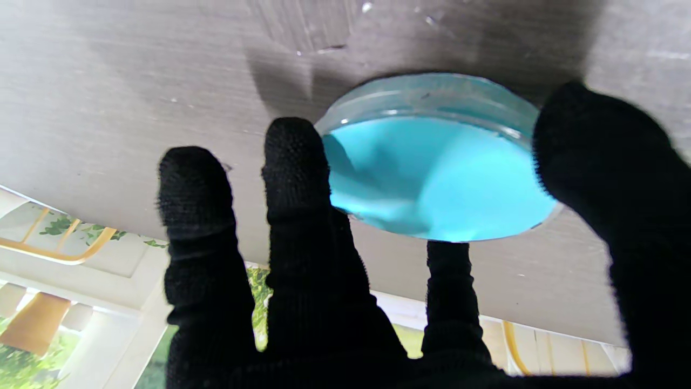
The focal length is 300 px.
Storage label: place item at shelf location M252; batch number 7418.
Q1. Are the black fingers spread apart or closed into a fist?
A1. The black fingers are spread apart.

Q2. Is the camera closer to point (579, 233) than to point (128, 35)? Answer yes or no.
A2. No.

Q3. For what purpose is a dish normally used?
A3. Holding food or small items.

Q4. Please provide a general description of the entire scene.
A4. Black, fabric-covered fingers are positioned around a round turquoise object with a clear rim, against a grey surface. Part of another transparent object is visible at the top edge. The background is bright, with white structures, greenery and yellow frames.

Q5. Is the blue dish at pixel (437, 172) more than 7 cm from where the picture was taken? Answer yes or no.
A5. Yes.

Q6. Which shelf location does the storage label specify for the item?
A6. The label specifies shelf location M252.

